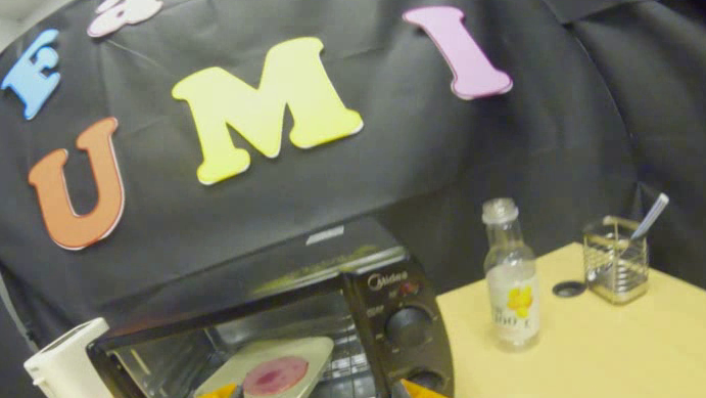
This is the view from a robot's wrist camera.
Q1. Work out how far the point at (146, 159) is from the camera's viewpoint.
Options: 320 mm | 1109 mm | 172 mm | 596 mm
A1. 596 mm

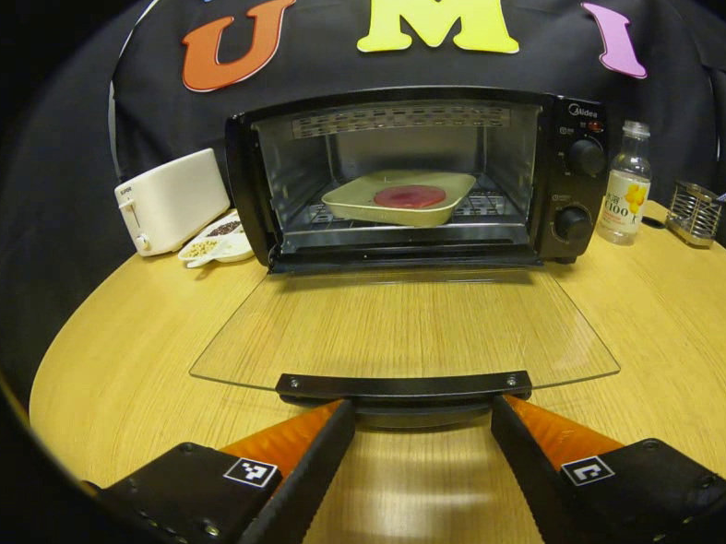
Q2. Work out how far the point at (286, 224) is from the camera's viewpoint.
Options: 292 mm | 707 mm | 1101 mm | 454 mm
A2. 292 mm

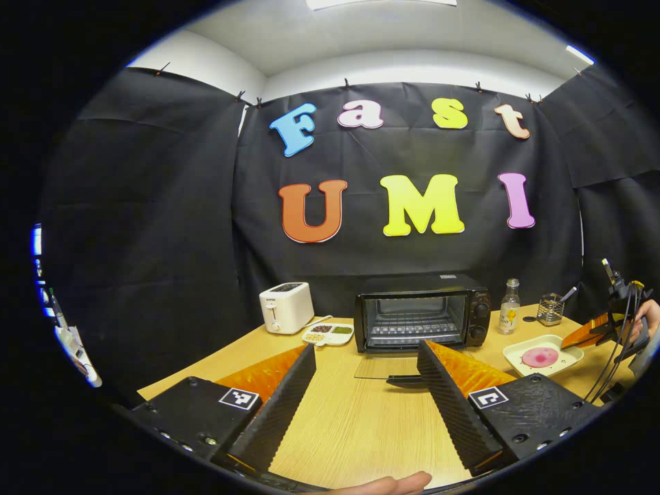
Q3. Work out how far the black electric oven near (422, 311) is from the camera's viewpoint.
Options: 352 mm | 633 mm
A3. 633 mm

